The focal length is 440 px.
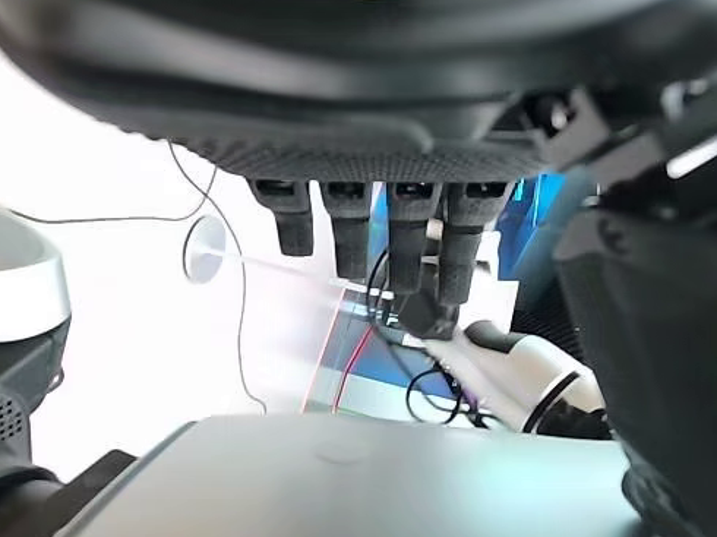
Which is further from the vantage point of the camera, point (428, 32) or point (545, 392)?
point (545, 392)

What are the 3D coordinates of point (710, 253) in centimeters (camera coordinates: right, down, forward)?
(4.8, -0.2, 6.0)

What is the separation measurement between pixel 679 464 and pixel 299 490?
12.3cm

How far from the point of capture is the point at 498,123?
6.6cm

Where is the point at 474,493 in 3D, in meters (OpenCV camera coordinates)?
(0.045, 0.087, 0.162)

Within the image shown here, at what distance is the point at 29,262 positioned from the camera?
28.3cm

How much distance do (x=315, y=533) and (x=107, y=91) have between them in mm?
137

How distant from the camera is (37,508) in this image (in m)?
0.166

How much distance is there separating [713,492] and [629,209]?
58mm

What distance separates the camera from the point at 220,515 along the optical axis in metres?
0.143

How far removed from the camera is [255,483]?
16.1cm

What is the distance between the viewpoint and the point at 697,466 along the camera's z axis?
0.256ft

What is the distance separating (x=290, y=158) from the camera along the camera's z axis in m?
0.081

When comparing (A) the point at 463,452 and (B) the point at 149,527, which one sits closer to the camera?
(B) the point at 149,527

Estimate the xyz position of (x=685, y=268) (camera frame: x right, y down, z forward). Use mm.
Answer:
(46, 0, 62)

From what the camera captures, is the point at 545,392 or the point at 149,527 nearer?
the point at 149,527

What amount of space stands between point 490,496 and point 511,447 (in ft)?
0.138

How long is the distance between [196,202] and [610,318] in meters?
1.334

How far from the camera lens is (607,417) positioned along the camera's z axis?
0.305 ft

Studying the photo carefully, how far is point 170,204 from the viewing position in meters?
1.207

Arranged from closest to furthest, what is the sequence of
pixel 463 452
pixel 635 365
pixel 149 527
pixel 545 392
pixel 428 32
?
pixel 428 32
pixel 635 365
pixel 149 527
pixel 463 452
pixel 545 392

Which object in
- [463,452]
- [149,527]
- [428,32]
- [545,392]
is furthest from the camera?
[545,392]

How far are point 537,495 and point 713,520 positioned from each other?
9.1 centimetres
